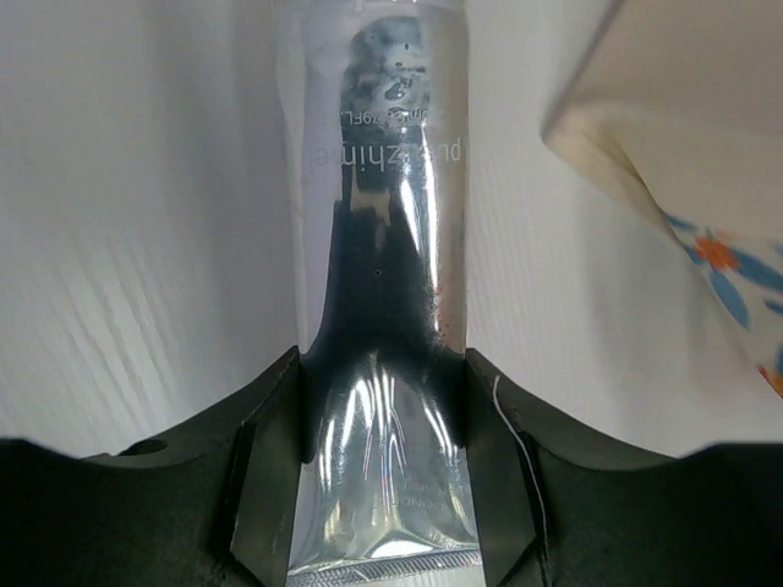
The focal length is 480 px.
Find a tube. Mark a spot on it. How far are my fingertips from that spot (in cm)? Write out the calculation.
Where the fingertips would meet: pixel (387, 360), depth ≈ 14.9 cm
Tube: pixel (373, 72), depth ≈ 10.4 cm
Forward = object depth − fingertip depth = 10.4 − 14.9 = -4.5 cm
Right of the fingertips ≈ -0.2 cm
Down from the fingertips ≈ -6.8 cm
Distance = √(forward² + right² + down²) = √((-4.5)² + (-0.2)² + (-6.8)²) = 8.2 cm
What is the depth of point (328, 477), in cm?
11.9
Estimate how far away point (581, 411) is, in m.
0.23
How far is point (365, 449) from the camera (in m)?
0.12
